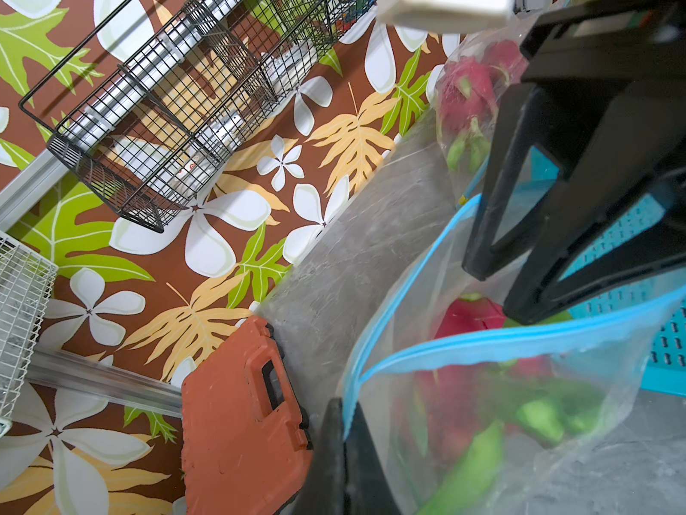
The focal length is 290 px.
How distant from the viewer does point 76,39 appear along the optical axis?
1.149ft

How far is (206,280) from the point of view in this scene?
1.875ft

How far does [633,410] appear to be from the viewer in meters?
0.272

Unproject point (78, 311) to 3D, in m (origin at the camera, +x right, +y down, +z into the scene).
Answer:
(-0.431, 0.082, 0.468)

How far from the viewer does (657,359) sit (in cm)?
20.6

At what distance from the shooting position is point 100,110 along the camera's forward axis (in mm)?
366

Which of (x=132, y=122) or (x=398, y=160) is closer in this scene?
(x=132, y=122)

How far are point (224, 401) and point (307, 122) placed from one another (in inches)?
19.21

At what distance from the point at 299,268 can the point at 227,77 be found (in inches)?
13.63

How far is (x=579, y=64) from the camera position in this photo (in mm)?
98

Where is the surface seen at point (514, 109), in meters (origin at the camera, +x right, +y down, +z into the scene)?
(0.072, -0.058, 0.120)

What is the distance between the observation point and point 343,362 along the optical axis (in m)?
0.453

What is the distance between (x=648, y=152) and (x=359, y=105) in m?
0.607

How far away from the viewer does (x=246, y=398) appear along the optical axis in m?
0.436

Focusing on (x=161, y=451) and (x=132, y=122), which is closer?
(x=132, y=122)

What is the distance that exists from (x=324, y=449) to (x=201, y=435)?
478 millimetres

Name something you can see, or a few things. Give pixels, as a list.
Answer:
- dragon fruit [467, 319]
- black wire basket [106, 188]

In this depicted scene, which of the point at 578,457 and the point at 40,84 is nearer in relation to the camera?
the point at 578,457
